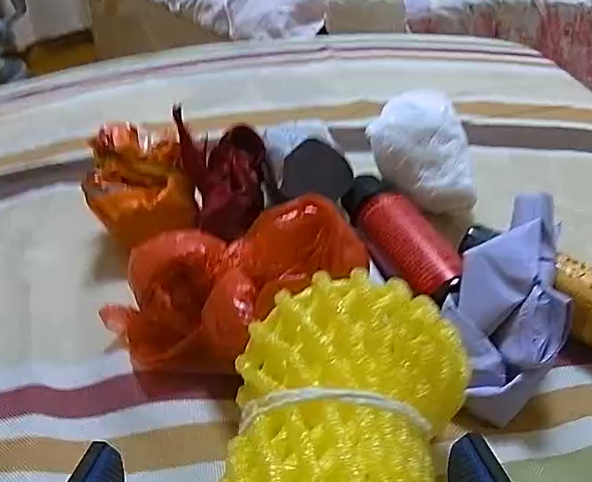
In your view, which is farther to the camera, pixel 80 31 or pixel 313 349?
pixel 80 31

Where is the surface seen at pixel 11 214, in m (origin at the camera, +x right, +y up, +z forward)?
(-0.135, 0.016, 0.235)

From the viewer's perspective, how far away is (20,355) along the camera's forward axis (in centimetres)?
16.5

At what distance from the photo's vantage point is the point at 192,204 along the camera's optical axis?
7.85 inches

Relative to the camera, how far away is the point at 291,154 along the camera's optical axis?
0.194 metres

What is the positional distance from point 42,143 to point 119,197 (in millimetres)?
140

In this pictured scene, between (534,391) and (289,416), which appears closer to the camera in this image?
(289,416)

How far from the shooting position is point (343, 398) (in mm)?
99

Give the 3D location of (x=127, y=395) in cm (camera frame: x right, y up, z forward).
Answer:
(-5.0, -4.5, 15.1)

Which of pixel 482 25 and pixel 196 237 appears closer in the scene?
pixel 196 237

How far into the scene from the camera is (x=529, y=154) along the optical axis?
258 mm

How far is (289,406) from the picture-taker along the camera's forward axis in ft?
0.328

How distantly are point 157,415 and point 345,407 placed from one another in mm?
70

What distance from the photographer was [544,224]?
0.496ft

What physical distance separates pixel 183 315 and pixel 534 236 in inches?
4.05

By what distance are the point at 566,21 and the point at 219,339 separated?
871 millimetres

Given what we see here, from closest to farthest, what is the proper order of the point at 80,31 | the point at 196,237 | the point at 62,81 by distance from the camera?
the point at 196,237 → the point at 62,81 → the point at 80,31

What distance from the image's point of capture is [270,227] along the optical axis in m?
0.138

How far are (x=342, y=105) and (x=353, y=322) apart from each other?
0.703 feet

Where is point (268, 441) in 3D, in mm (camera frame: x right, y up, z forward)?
(-5, -37, 96)

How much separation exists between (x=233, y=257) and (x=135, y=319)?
1.47 inches

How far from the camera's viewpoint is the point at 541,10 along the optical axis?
72.2 cm

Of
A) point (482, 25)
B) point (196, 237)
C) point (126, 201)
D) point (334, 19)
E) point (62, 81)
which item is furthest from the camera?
point (482, 25)
